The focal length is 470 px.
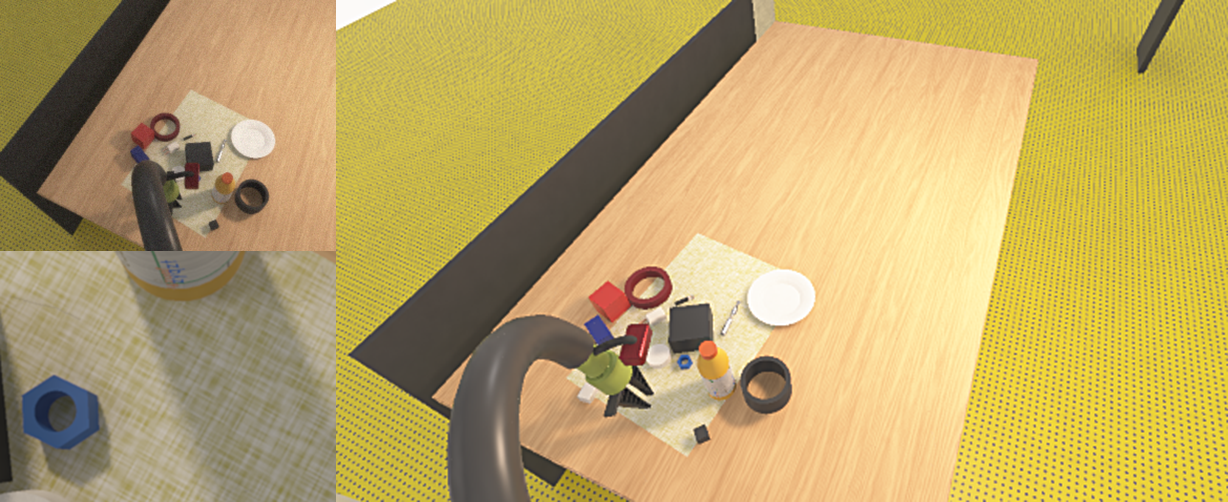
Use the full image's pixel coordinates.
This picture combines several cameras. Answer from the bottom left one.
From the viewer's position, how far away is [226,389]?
0.650 ft

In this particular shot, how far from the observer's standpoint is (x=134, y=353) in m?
0.207

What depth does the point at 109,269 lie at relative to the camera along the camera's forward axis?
0.216 metres

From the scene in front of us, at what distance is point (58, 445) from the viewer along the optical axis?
0.626ft

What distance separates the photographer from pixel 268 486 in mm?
188

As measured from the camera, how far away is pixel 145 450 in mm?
199

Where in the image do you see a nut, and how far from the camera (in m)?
(41, 407), 0.201 m

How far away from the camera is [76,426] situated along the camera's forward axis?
0.191 metres
